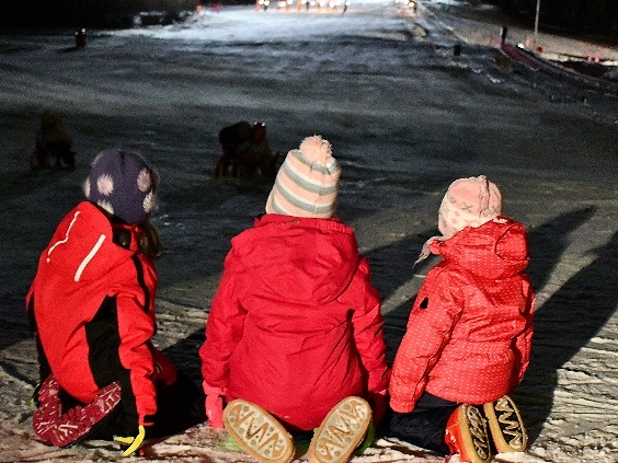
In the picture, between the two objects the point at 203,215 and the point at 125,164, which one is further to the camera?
the point at 203,215

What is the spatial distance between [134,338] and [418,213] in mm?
5420

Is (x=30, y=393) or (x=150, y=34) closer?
(x=30, y=393)

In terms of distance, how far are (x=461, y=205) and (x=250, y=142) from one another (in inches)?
256

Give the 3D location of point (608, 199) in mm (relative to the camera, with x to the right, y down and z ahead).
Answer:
(3326, -353, 9077)

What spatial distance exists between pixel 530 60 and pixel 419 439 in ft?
79.7

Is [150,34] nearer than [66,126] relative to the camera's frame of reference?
No

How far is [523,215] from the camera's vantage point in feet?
27.2

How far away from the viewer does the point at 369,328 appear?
3315 millimetres

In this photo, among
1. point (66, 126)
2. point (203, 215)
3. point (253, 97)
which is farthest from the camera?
point (253, 97)

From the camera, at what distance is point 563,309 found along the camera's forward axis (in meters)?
5.54

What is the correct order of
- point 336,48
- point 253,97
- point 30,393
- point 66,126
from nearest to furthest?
1. point 30,393
2. point 66,126
3. point 253,97
4. point 336,48

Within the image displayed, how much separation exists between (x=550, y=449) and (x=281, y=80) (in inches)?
733

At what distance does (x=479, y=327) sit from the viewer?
3.34 metres

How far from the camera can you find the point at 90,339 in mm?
3215

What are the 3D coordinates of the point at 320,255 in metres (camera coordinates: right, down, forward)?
(0.04, 0.09, 3.12)

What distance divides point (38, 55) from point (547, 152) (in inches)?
677

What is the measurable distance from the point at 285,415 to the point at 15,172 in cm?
725

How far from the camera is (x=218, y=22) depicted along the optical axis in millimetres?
40286

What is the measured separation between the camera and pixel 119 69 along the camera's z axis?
21.9 metres

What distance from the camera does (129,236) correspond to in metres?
3.20

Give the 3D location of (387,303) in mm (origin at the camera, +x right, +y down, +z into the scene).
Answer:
(537, 495, 5642)

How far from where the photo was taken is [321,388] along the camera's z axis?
3228 millimetres
